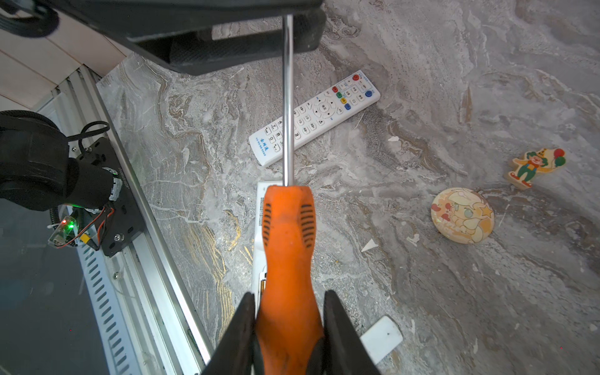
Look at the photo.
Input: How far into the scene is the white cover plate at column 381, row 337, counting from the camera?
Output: 21.7cm
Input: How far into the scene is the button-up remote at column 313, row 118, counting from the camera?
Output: 28.2cm
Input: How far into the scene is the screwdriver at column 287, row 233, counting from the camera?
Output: 8.1cm
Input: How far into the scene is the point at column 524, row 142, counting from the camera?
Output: 23.8cm
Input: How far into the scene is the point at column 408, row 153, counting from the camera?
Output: 26.3cm
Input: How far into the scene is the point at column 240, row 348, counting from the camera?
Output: 6.4cm
